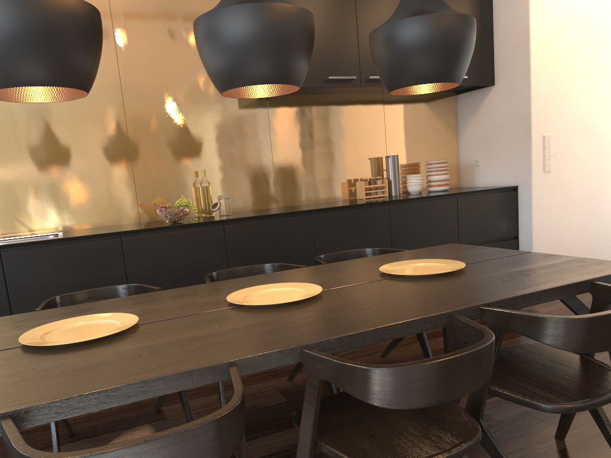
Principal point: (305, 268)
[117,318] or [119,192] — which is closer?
[117,318]

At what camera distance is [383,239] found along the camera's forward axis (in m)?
3.88

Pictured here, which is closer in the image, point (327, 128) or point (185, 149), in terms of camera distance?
point (185, 149)

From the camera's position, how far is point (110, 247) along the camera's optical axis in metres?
3.09

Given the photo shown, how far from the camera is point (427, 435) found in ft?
4.68

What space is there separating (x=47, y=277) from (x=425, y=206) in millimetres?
2628

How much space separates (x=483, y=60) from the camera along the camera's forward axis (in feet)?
14.3

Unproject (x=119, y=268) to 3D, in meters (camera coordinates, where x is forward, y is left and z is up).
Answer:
(3.13, 1.10, 0.00)

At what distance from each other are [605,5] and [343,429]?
455cm

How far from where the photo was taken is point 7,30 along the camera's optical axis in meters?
1.35

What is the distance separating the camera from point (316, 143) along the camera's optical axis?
14.2 ft

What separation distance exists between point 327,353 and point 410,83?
3.91ft

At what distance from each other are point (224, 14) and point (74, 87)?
1.64ft

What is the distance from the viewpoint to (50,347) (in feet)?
5.07

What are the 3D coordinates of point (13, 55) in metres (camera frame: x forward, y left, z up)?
(1.37, 0.76, 0.56)

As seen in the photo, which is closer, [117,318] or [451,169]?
[117,318]

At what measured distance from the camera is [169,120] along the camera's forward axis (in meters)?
3.82

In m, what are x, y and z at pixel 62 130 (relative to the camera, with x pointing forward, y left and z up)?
(3.54, 1.63, 0.93)

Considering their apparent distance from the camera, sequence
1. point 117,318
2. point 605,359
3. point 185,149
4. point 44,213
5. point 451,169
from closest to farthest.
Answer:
point 117,318 → point 605,359 → point 44,213 → point 185,149 → point 451,169

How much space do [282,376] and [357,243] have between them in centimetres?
122

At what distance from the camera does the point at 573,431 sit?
214 cm

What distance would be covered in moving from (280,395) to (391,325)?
4.65 ft

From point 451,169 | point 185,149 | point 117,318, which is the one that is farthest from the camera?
point 451,169
